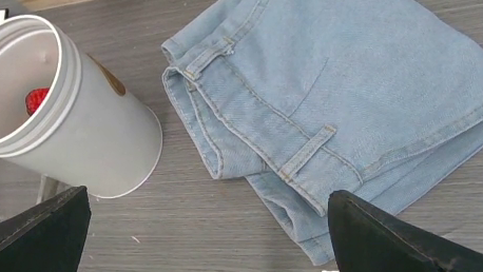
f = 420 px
With the gripper fixed, is moving the brown oval label to the right what it would take to align them? Write 1 for yes and 0 for no.
Answer: 1
In image coordinates, is the brown oval label located right or left of the denim cloth at column 315, row 84?
Answer: left
